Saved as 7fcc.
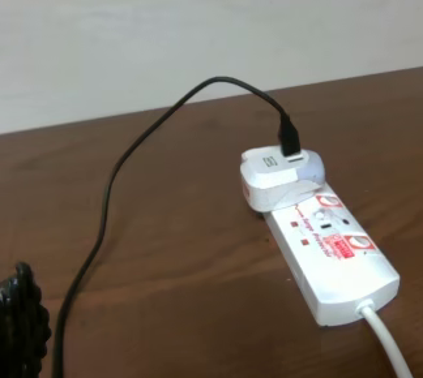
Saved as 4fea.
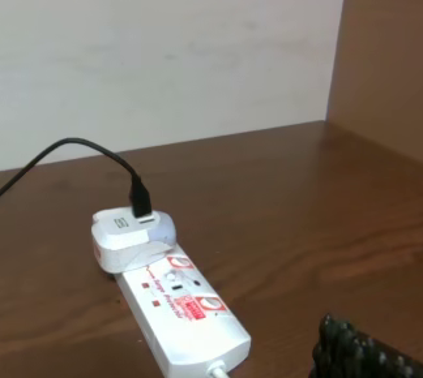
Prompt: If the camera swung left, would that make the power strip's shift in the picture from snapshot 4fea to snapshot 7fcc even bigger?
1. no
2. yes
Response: 2.

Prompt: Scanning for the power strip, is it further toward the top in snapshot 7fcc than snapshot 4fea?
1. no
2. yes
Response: 2.

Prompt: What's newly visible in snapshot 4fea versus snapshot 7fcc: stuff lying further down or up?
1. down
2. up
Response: 2.

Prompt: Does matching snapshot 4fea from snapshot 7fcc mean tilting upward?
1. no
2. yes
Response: 2.

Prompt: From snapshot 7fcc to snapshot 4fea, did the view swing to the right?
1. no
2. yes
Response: 2.

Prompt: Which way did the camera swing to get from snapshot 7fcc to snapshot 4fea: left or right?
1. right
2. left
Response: 1.

